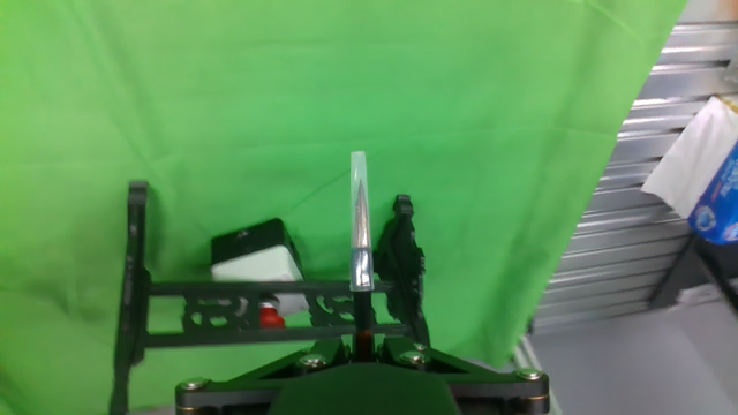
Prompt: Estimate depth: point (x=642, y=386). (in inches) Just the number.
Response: 35.8

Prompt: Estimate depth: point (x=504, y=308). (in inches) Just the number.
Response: 27.8

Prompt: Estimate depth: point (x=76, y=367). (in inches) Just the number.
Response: 23.5

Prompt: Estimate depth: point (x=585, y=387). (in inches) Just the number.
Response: 33.8

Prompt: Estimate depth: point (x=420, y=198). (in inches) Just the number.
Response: 21.0

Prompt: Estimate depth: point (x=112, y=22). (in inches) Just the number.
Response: 13.2

